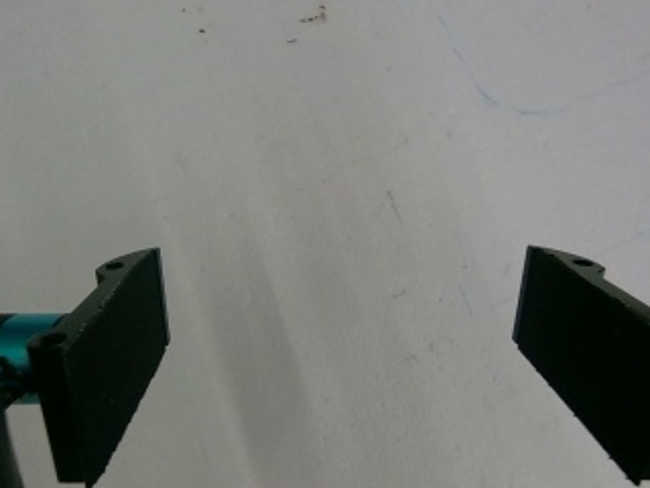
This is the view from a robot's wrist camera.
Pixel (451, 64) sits 220 millimetres from the camera.
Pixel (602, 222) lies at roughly 221 millimetres from the camera.
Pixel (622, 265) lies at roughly 219 millimetres from the camera.
